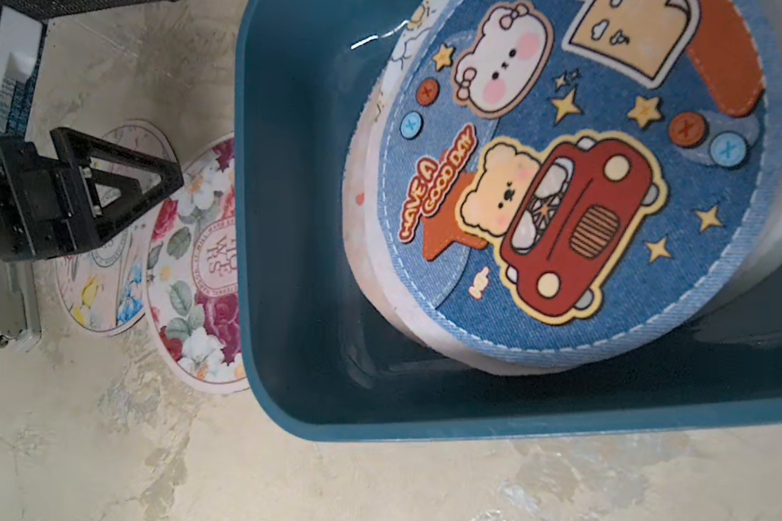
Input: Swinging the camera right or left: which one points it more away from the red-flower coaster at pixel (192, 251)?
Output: right
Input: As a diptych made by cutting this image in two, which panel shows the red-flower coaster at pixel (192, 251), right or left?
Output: left
